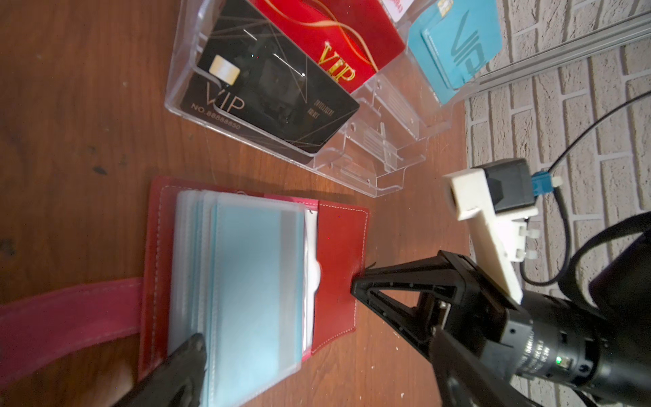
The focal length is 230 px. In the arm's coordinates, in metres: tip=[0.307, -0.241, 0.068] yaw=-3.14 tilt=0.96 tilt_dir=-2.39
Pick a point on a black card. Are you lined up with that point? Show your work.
Black card: at (270, 85)
Spot straight below the gripper: (264, 323)
Error right in the picture ≈ -0.011 m, after correcting for the viewing angle (in raw pixels, the point is right of the landing spot)
Error up in the picture ≈ 0.113 m
Picture right, in the arm's axes = (cos(yaw), sin(yaw)) = (cos(-3.14), sin(-3.14)) = (-1.000, -0.002)
Picture up, in the arm's axes = (-sin(yaw), cos(yaw)) = (0.002, -1.000)
Move = error right × picture right + error up × picture up = -0.011 × (-1.000, -0.002) + 0.113 × (0.002, -1.000) = (0.011, -0.113) m
Goal = tip + move = (0.307, -0.241) + (0.011, -0.113) = (0.318, -0.354) m
Length of the move = √(0.011² + (-0.113)²) = 0.114 m
Lined up (within 0.02 m)? 0.114 ≥ 0.02, so no
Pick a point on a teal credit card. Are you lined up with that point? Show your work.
Teal credit card: at (455, 34)
Spot straight below the gripper: (264, 323)
Error right in the picture ≈ 0.100 m
Error up in the picture ≈ 0.176 m
Picture right, in the arm's axes = (cos(yaw), sin(yaw)) = (cos(-3.14), sin(-3.14)) = (-1.000, -0.002)
Picture up, in the arm's axes = (-sin(yaw), cos(yaw)) = (0.002, -1.000)
Move = error right × picture right + error up × picture up = 0.100 × (-1.000, -0.002) + 0.176 × (0.002, -1.000) = (-0.100, -0.176) m
Goal = tip + move = (0.307, -0.241) + (-0.100, -0.176) = (0.207, -0.417) m
Length of the move = √((-0.100)² + (-0.176)²) = 0.202 m
Lined up (within 0.02 m)? 0.202 ≥ 0.02, so no
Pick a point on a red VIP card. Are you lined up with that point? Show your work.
Red VIP card: at (347, 34)
Spot straight below the gripper: (264, 323)
Error right in the picture ≈ 0.017 m
Error up in the picture ≈ 0.141 m
Picture right, in the arm's axes = (cos(yaw), sin(yaw)) = (cos(-3.14), sin(-3.14)) = (-1.000, -0.002)
Picture up, in the arm's axes = (-sin(yaw), cos(yaw)) = (0.002, -1.000)
Move = error right × picture right + error up × picture up = 0.017 × (-1.000, -0.002) + 0.141 × (0.002, -1.000) = (-0.017, -0.141) m
Goal = tip + move = (0.307, -0.241) + (-0.017, -0.141) = (0.290, -0.382) m
Length of the move = √((-0.017)² + (-0.141)²) = 0.142 m
Lined up (within 0.02 m)? 0.142 ≥ 0.02, so no
